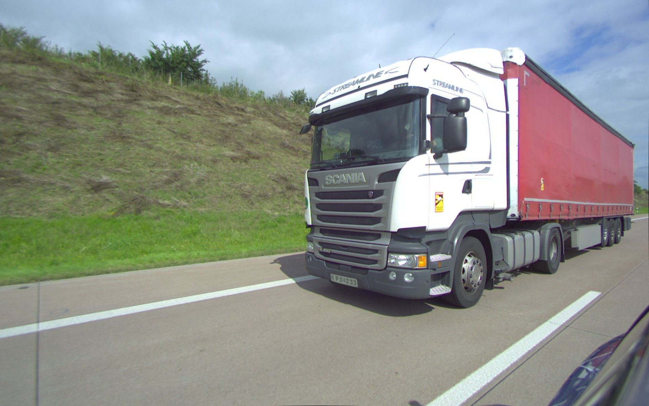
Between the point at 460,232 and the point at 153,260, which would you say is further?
the point at 153,260

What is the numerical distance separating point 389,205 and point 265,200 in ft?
38.0

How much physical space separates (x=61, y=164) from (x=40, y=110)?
14.5 ft

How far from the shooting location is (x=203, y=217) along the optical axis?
12.9 m

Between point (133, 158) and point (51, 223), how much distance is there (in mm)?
5036

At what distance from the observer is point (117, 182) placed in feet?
41.8

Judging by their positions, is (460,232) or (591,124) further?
(591,124)

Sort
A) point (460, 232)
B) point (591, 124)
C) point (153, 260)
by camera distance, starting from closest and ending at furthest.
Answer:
point (460, 232) → point (153, 260) → point (591, 124)

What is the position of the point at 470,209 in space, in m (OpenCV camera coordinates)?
(2.12, 0.14, 4.75)

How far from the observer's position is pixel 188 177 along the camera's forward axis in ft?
48.8

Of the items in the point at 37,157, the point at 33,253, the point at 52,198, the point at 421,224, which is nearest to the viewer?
the point at 421,224

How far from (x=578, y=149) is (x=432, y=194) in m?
6.45

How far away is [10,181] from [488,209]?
44.6 ft

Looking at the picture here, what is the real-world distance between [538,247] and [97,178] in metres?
14.0

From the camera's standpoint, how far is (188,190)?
1406 centimetres

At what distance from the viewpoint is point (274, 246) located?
32.5 feet

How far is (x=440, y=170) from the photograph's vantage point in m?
4.36

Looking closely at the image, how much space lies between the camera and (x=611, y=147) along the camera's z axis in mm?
11032

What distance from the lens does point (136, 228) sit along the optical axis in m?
11.0

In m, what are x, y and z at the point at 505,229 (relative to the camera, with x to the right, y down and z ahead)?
(3.59, 0.56, 6.48)

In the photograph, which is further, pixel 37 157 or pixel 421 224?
pixel 37 157

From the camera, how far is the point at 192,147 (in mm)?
17251

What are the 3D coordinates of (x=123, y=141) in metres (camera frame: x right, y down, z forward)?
(-8.81, -2.46, 15.04)
